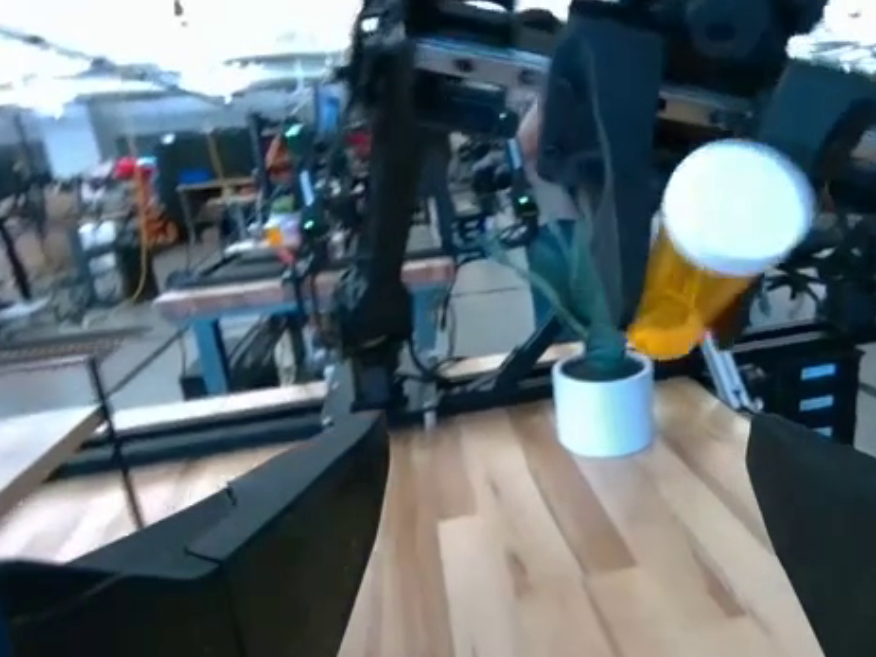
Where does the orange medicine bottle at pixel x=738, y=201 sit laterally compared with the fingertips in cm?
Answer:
Looks like 3.8 centimetres right.
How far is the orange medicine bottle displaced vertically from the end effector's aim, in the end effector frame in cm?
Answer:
Target offset 3.7 centimetres up.
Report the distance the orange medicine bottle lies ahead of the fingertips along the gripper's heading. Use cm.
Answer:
Approx. 4.6 centimetres.
